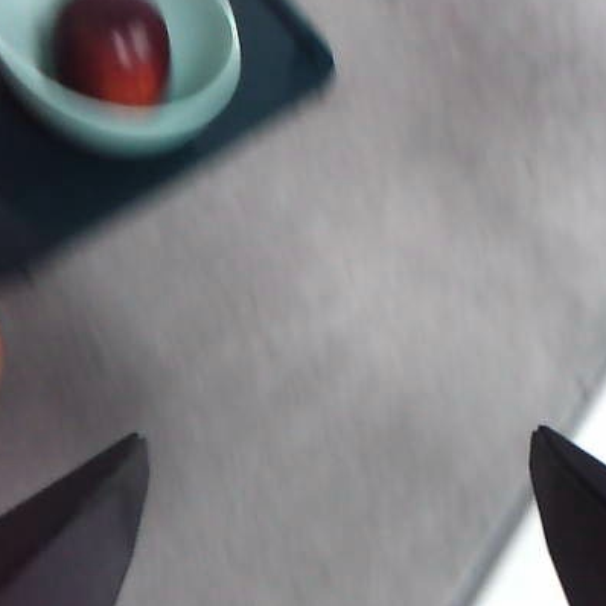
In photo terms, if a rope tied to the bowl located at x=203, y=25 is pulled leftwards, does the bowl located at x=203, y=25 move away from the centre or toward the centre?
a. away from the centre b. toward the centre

a

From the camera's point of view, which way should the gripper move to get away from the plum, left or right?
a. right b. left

a

